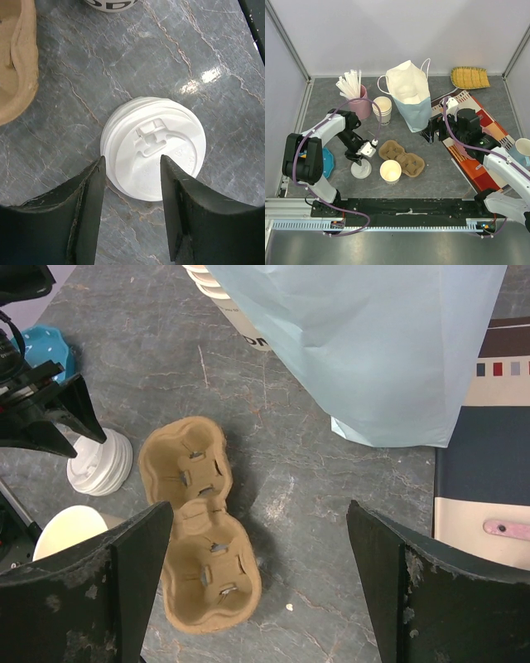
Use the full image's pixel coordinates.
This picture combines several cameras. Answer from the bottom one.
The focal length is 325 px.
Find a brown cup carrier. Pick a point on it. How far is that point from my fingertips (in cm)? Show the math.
Where the fingertips would meet: pixel (259, 509), depth ≈ 14.9 cm
Brown cup carrier: pixel (199, 522), depth ≈ 32.3 cm
Forward = object depth − fingertip depth = 32.3 − 14.9 = 17.4 cm
Right of the fingertips ≈ -6.2 cm
Down from the fingertips ≈ 3.7 cm
Total distance = √(forward² + right² + down²) = √(17.4² + (-6.2)² + 3.7²) = 18.8 cm
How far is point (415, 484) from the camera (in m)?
0.307
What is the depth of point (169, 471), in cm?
37.2
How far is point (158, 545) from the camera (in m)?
0.131
